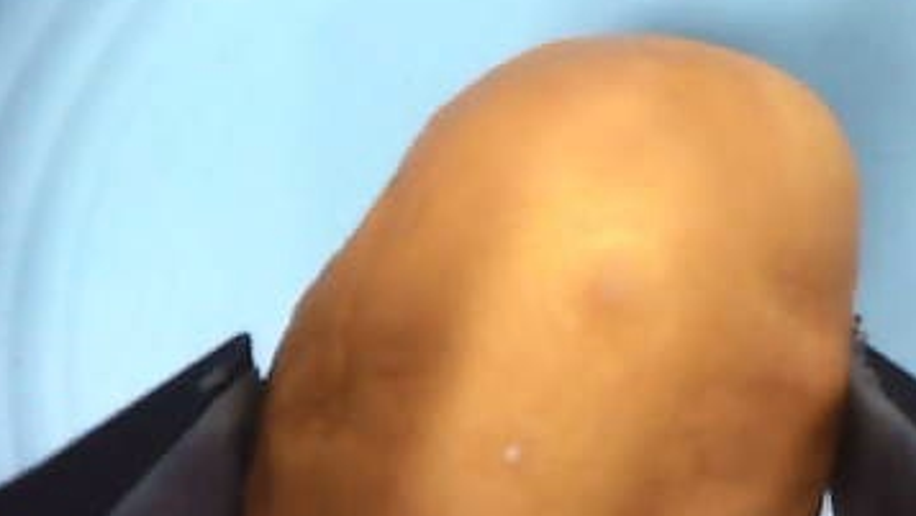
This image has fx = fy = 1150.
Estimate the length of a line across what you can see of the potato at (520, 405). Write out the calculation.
True size ≈ 5.7 cm
Edge pixels: (275, 363), (834, 459)
Size in pixels = √((834 - 275)² + (459 - 363)²) = 567 px
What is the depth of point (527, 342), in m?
0.101
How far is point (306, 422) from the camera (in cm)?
11.0
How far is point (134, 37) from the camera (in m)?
0.171
